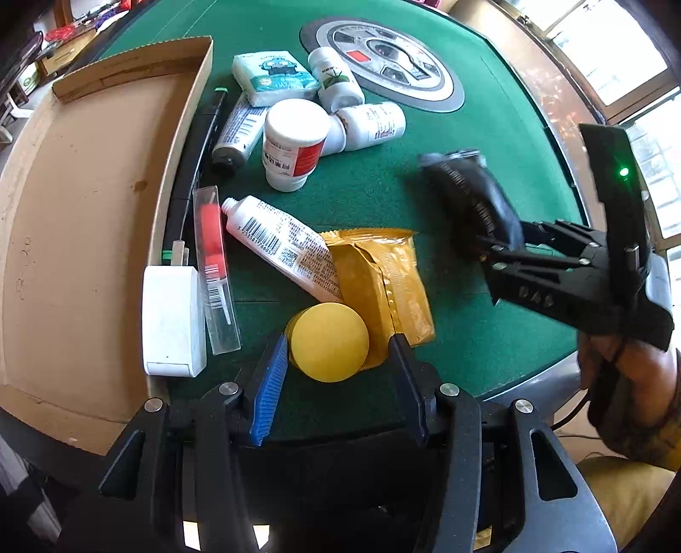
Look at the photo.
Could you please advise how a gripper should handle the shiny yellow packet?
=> Grip it gently and avoid squeezing hard, so that the soft wrapper doesn't tear.
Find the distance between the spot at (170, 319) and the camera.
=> about 0.093 metres
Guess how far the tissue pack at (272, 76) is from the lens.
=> about 0.148 metres
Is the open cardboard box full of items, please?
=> No, the cardboard box looks empty.
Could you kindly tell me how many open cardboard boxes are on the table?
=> Just one.
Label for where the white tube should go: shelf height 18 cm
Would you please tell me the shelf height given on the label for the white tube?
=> The shelf height given is 18 cm.
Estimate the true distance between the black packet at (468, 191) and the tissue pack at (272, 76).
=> about 0.168 metres
